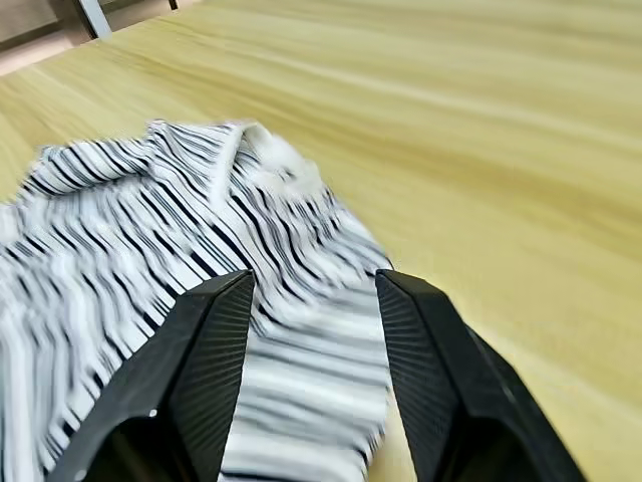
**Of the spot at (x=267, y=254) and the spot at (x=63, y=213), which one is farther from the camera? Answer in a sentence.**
I'd go with the spot at (x=63, y=213).

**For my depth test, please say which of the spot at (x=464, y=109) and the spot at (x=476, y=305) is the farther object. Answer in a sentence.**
The spot at (x=464, y=109) is farther.

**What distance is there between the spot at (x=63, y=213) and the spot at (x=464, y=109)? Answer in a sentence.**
I'd say 0.374 metres.

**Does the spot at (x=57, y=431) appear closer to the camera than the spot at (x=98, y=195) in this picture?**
Yes.

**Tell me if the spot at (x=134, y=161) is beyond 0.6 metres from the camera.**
No.

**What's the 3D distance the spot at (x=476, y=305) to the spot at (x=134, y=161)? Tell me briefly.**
Roughly 0.289 metres.

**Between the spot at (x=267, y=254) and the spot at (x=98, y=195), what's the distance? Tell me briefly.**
Around 0.173 metres.

